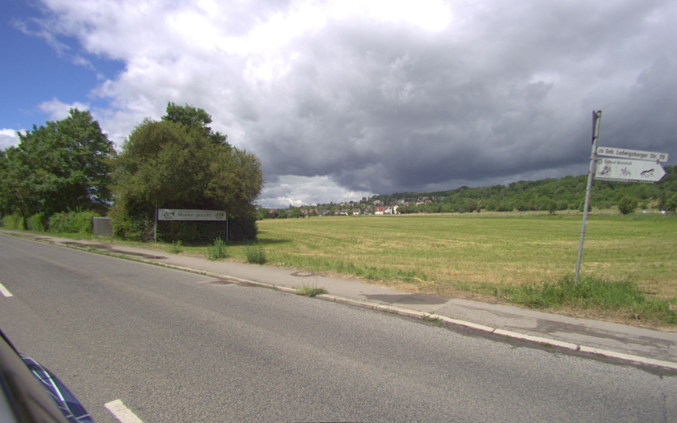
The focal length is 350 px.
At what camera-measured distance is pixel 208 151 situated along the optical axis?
81.9 ft

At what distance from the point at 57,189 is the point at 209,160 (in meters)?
27.6

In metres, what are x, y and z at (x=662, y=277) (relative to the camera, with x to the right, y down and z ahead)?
(8.33, 1.65, 8.90)

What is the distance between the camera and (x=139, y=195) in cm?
2190

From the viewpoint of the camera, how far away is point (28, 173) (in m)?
38.8

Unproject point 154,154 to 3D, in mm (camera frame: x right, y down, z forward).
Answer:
(-11361, -3478, 22373)

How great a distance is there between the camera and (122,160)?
75.7 ft

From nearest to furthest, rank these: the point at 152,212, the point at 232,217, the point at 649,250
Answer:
the point at 649,250 < the point at 152,212 < the point at 232,217

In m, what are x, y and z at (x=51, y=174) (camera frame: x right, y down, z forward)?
(-32.50, -4.01, 40.56)

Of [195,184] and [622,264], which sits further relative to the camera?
[195,184]

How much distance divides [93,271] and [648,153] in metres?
14.1

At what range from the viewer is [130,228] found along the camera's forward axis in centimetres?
2342

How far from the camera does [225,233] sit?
2643 centimetres

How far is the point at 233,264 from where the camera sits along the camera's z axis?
1227 cm

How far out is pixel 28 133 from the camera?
51.4 m

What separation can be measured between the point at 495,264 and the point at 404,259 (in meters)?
3.07

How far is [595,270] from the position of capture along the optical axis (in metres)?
10.1

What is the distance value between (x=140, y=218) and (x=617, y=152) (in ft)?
78.7

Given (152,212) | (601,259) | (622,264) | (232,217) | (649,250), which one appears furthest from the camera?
(232,217)

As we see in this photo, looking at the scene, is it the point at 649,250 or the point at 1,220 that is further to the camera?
the point at 1,220

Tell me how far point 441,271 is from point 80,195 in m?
47.0

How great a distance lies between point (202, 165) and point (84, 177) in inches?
1004

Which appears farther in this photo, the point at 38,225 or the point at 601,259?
the point at 38,225
